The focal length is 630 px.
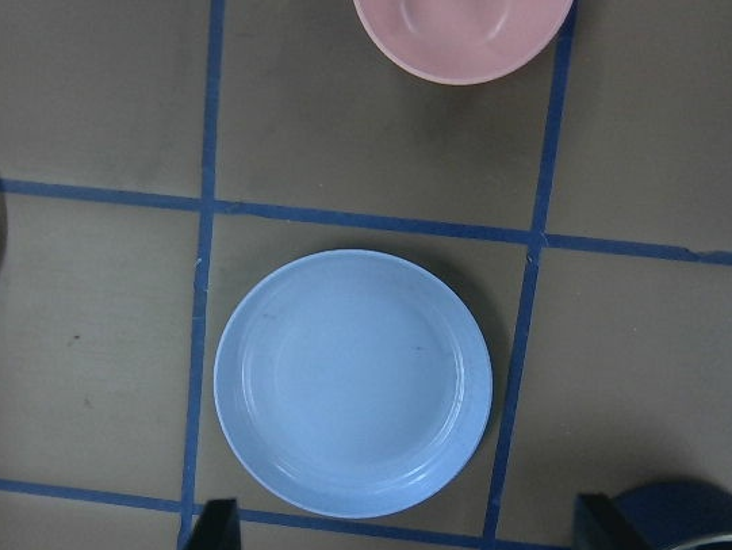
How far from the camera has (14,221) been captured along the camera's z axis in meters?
0.468

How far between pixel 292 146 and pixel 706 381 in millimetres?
349

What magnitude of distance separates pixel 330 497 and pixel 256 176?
0.816 feet

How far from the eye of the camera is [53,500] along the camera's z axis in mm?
501

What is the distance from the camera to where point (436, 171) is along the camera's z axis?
45.2 centimetres

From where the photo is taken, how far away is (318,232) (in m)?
0.462

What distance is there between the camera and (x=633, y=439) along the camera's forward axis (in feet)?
1.555

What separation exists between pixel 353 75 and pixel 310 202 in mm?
94

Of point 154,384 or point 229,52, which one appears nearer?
point 229,52

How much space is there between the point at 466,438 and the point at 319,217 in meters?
0.195

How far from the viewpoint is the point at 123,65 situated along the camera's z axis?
450 millimetres

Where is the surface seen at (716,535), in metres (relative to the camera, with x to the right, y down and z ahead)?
(0.222, 0.165, 0.395)

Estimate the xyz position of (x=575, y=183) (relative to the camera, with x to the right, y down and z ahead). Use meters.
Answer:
(0.148, -0.064, 0.449)

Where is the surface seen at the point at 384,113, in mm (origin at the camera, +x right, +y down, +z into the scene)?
(13, -114, 448)

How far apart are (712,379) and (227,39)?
16.84 inches

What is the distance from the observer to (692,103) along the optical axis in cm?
43.8

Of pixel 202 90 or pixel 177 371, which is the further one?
pixel 177 371

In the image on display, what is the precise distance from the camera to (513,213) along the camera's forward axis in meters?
0.454

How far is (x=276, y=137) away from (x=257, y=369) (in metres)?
0.172

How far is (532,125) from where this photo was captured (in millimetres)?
445
